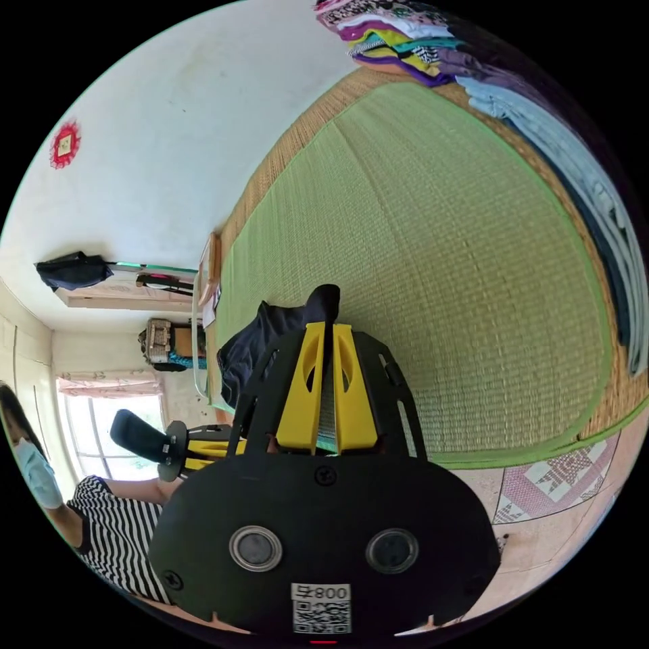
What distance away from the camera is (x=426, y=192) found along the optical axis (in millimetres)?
228

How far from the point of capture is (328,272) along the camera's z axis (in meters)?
0.384

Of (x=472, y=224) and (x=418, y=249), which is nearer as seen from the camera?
(x=472, y=224)

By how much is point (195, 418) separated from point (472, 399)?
395.2 centimetres

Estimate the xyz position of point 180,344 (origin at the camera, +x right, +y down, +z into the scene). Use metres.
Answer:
(-2.182, 0.183, 2.356)

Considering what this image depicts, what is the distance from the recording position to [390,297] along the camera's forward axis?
0.287 meters

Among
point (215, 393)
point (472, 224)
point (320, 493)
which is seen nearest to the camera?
point (320, 493)

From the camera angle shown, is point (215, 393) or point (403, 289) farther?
point (215, 393)

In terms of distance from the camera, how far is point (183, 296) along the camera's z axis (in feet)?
6.240

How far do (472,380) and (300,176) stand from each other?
2.121ft

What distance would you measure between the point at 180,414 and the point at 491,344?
3966mm

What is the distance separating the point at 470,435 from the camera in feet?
0.615

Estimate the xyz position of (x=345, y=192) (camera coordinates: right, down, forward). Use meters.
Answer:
(0.039, -0.299, 0.345)

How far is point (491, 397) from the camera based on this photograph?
6.93 inches

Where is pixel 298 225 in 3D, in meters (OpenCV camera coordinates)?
(-0.076, -0.285, 0.462)

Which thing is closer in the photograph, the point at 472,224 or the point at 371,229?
the point at 472,224

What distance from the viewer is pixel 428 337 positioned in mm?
243

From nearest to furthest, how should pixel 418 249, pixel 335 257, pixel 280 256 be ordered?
1. pixel 418 249
2. pixel 335 257
3. pixel 280 256

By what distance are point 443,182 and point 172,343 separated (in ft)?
10.533

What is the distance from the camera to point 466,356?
0.205 metres

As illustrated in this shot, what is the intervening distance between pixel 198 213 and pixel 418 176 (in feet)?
4.140

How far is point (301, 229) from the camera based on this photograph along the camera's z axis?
17.76 inches

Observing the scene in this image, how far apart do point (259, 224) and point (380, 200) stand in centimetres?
53.1
